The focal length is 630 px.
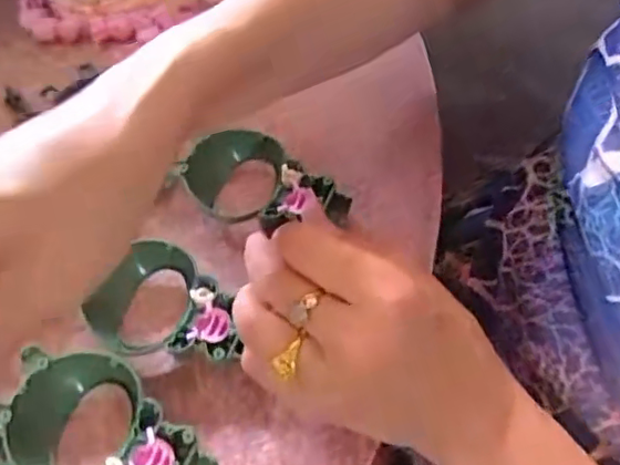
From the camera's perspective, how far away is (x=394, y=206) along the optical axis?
0.364 metres

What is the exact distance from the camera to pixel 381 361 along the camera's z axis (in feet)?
0.817

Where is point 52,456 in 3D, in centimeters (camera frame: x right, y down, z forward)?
(-11.7, 10.1, 28.7)

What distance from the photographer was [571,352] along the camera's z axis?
0.282m

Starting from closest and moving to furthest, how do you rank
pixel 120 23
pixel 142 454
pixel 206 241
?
1. pixel 142 454
2. pixel 206 241
3. pixel 120 23

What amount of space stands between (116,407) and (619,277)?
225mm

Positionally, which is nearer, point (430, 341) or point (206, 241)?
point (430, 341)

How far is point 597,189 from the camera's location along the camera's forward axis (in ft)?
0.882

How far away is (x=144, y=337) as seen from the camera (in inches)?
12.71

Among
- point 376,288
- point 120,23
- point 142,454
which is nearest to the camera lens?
point 376,288

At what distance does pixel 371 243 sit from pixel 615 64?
0.473 feet

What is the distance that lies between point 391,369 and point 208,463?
89 mm

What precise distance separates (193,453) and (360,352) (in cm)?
8.7

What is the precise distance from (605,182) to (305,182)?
0.498 feet

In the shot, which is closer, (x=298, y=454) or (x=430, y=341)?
(x=430, y=341)

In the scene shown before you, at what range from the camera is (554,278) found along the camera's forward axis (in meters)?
0.298

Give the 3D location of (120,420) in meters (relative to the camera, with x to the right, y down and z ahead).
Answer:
(-0.090, 0.088, 0.298)

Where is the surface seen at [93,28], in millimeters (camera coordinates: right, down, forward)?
(-157, -148, 438)

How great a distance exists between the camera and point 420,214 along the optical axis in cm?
35.9

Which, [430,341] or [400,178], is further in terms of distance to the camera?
[400,178]

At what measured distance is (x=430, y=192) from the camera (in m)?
0.367

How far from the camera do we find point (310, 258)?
264 millimetres

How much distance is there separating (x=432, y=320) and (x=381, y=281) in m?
0.029
